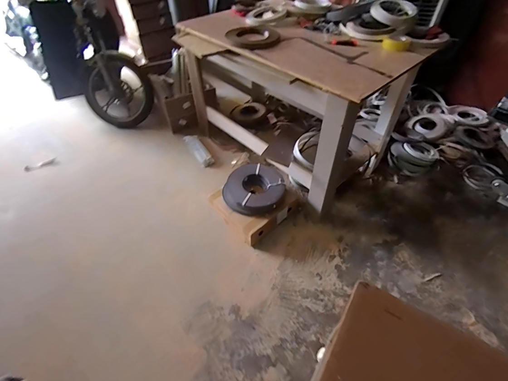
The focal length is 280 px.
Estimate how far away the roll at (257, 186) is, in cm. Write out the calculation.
Opposite edges: (222, 189), (286, 189)
Actual size ≈ 37.8 cm
Apparent size = 286 - 222 = 64 px
Distance from the camera = focal length * actual size / apparent size = 280 * 37.8 / 64 = 165.4 cm
